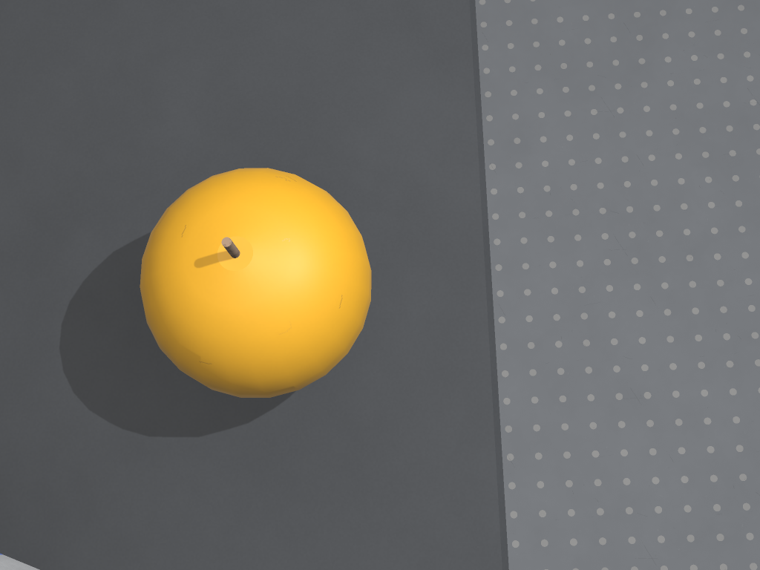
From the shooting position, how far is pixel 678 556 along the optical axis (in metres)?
1.091

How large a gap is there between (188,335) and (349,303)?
4.3cm

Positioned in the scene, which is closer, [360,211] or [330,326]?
[330,326]

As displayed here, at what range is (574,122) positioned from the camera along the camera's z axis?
4.001ft

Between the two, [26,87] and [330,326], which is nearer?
[330,326]

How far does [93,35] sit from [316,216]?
129 mm

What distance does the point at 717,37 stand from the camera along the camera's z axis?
1.232m

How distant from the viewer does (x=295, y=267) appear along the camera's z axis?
27.1 centimetres

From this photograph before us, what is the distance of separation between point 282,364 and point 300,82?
0.112m

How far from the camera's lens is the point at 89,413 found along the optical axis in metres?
0.323

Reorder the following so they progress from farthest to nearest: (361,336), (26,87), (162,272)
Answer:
(26,87)
(361,336)
(162,272)

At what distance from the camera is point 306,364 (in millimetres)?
280

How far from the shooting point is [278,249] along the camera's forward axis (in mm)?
271

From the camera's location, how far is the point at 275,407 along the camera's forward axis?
31.9 cm

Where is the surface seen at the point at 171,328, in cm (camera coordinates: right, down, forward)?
(-5.5, 1.1, 27.7)

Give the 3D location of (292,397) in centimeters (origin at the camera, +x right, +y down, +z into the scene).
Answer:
(-2.6, 3.4, 32.0)

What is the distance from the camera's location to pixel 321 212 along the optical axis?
0.281m

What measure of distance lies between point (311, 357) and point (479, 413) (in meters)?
0.062

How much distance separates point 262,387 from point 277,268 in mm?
35

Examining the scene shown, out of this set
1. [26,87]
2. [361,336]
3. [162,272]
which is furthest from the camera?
[26,87]

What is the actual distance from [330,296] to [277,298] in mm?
15

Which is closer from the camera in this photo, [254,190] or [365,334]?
[254,190]

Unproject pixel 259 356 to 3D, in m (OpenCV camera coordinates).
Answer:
(-0.031, 0.019, 0.273)
